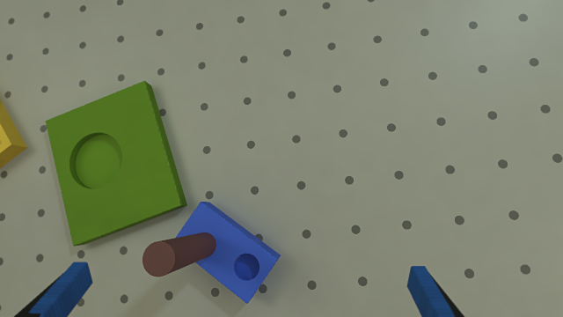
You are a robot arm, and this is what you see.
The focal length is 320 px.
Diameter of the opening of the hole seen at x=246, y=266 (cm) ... 1.9
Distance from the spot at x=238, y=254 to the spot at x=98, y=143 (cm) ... 15.9
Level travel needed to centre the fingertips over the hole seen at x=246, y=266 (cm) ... 3.6
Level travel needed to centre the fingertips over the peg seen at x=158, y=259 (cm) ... 6.3
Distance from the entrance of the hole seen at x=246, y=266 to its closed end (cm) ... 0.9
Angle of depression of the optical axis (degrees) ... 79
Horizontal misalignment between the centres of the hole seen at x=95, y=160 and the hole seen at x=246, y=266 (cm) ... 15.5
